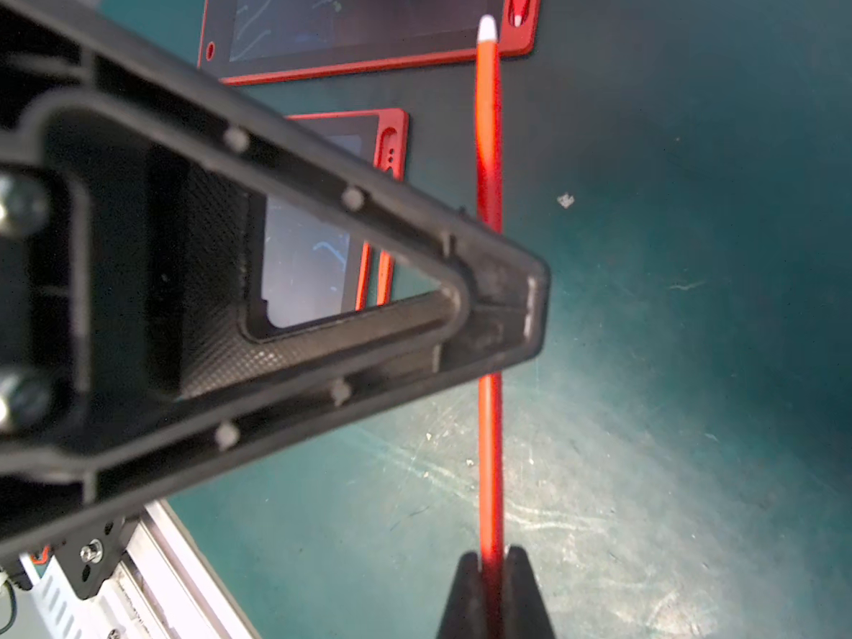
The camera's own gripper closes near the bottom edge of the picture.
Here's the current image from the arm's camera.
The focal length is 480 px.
In gripper-forward terms, how far away is the red stylus located at (489,458) from the tips? Reply in plain English.

It's 0.8 centimeters.

Relative to the gripper's current aim, how far over and up or down is the red stylus located at (489,458)? Reply in plain English.

Translate 0.1 centimeters to the right and 2.3 centimeters up.

